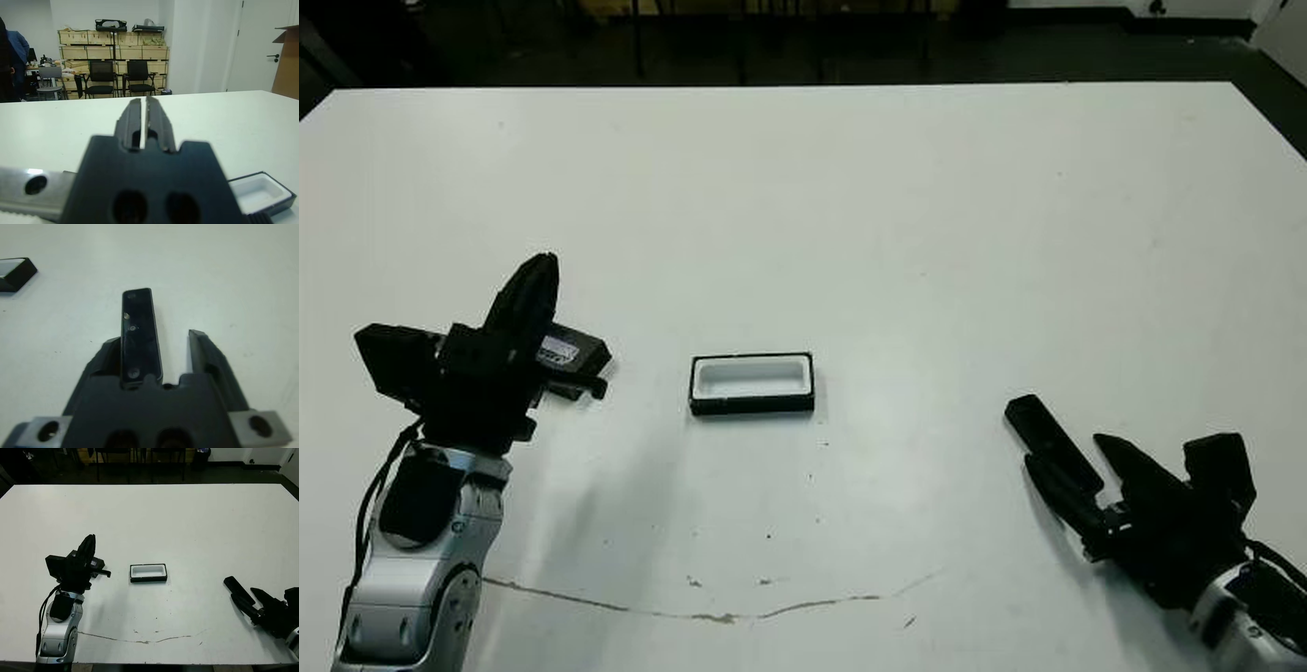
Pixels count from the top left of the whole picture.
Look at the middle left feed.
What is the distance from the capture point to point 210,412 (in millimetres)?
48

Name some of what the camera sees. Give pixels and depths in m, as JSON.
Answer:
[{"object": "box", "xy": [23, 272], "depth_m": 0.189}]

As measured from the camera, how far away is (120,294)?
16.0cm

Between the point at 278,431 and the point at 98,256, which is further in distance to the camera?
the point at 98,256

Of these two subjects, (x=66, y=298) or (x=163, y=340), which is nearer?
(x=163, y=340)

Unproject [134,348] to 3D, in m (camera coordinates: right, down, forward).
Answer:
(-0.014, 0.003, 0.097)

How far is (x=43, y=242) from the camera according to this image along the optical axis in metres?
0.259

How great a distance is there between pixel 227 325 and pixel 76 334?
14.5 centimetres

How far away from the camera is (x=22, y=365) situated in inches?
5.02

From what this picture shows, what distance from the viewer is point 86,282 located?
0.179 metres

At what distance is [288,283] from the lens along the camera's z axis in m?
0.146

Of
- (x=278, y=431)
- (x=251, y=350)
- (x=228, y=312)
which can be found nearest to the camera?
(x=278, y=431)

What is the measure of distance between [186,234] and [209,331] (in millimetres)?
182

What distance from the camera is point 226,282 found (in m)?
0.154

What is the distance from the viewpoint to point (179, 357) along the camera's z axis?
0.116 metres

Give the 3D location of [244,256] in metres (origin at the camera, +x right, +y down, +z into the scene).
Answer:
(0.116, -0.111, 0.175)

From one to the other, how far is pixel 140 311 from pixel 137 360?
0.042 m
